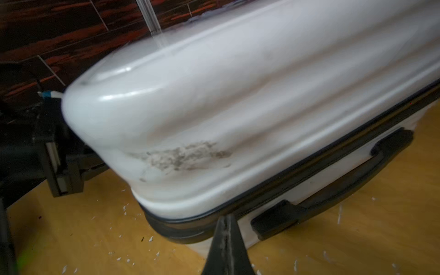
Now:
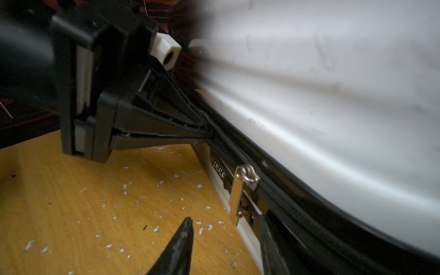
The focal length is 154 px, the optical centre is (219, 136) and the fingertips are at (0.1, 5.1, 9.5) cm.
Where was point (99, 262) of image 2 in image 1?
[114, 271]
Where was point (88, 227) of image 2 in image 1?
[102, 247]
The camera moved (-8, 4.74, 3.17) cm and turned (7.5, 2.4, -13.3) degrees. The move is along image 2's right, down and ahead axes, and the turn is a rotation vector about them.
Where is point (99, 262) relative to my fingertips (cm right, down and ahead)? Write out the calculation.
Same point in image 1: (114, 271)
Lens distortion: small, but non-square pixels can throw off triangulation
Depth ≈ 17.2 cm
Right of the camera ≈ -13.5 cm
Down from the camera ≈ 13.1 cm
Offset = (right, down, depth) − fingertips = (-13.5, 13.1, 17.2) − (0.1, 5.1, 9.5) = (-13.6, 8.0, 7.7) cm
If I closed now, would that point be between the fingertips? no
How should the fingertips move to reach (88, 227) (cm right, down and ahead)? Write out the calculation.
Same point in image 1: (102, 247)
Lens distortion: small, but non-square pixels can throw off triangulation
Depth ≈ 20.4 cm
Right of the camera ≈ -17.5 cm
Down from the camera ≈ 11.2 cm
Offset = (right, down, depth) − fingertips = (-17.5, 11.2, 20.4) − (0.1, 5.1, 9.5) = (-17.6, 6.1, 10.9) cm
If I closed now, would that point be between the fingertips? no
